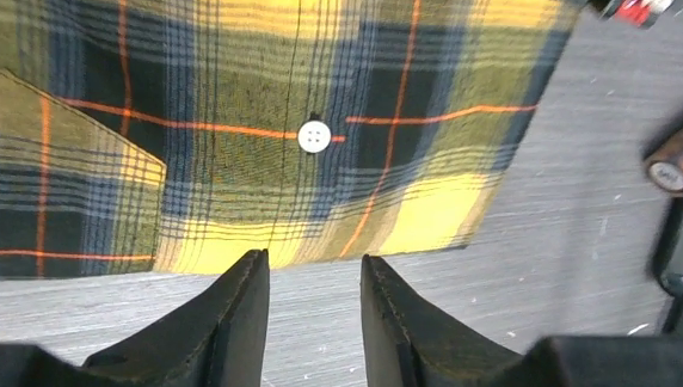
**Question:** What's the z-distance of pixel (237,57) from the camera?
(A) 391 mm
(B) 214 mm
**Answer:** (B)

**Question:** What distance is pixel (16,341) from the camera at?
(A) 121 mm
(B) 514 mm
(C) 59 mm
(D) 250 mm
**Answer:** (D)

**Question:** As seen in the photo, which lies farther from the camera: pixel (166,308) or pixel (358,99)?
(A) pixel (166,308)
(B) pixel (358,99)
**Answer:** (A)

